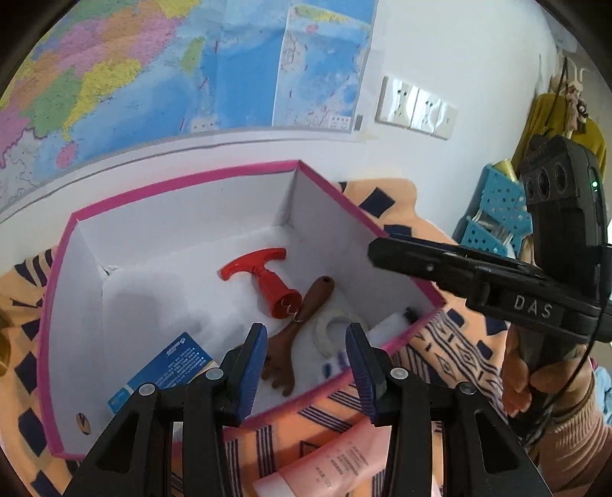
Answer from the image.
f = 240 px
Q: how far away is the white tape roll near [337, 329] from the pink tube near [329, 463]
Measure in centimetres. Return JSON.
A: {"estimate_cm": 14.0}
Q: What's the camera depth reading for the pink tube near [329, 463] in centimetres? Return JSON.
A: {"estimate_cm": 12.7}
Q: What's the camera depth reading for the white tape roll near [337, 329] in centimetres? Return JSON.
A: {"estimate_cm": 24.3}
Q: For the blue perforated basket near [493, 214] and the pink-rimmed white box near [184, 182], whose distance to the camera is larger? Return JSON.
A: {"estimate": "blue perforated basket"}
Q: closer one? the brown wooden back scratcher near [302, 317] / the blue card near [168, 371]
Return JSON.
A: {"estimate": "blue card"}
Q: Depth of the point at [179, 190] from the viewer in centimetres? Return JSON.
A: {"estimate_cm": 22.2}
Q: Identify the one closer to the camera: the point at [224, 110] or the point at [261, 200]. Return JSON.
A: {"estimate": "point at [224, 110]"}
